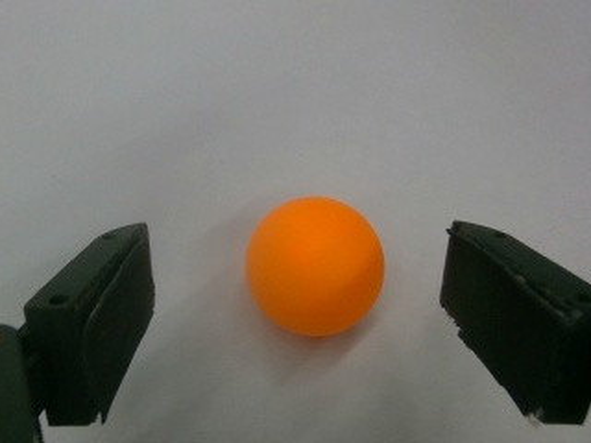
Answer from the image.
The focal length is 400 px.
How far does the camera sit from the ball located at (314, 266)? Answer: ~4.0 in
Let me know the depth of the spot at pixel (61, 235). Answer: ~5.0 in
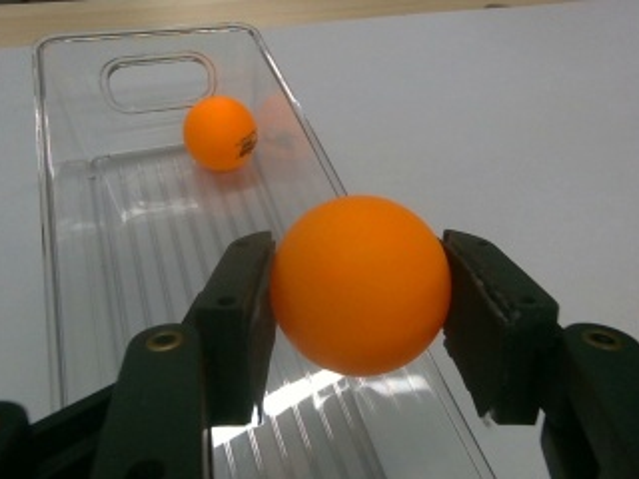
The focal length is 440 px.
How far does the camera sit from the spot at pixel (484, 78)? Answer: ~13.8 in
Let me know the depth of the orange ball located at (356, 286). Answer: ~2.8 in
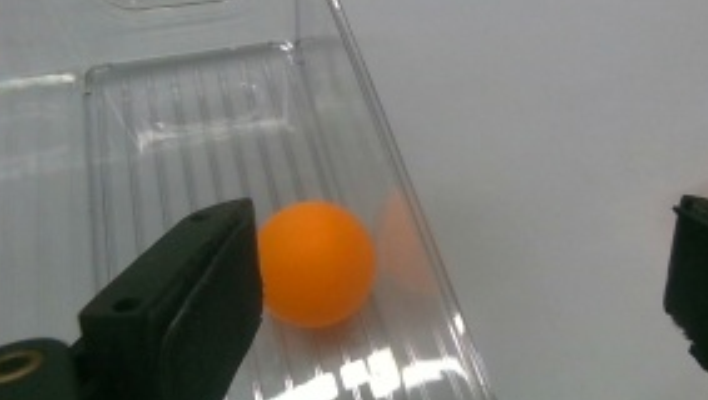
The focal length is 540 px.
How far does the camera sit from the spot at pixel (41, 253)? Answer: ~8.1 in
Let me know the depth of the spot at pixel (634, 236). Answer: ~8.5 in
